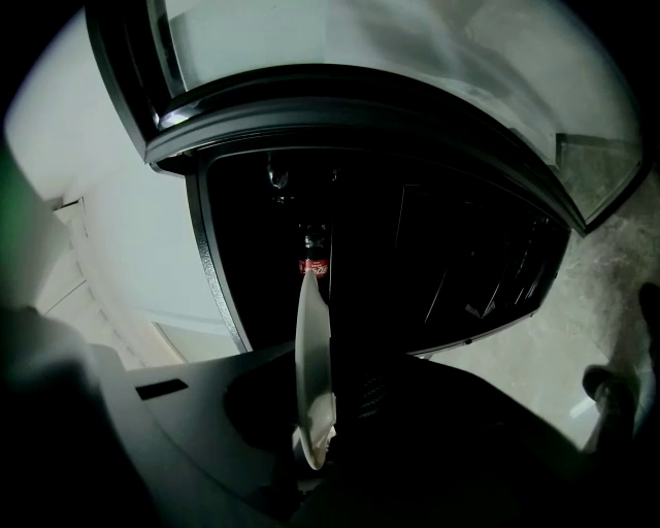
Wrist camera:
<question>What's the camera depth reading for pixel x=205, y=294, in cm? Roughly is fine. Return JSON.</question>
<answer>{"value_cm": 63}</answer>
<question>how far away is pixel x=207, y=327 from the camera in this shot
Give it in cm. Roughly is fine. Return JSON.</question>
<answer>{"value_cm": 75}</answer>
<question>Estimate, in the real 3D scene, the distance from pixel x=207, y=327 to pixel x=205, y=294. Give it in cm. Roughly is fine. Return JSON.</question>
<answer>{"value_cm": 29}</answer>
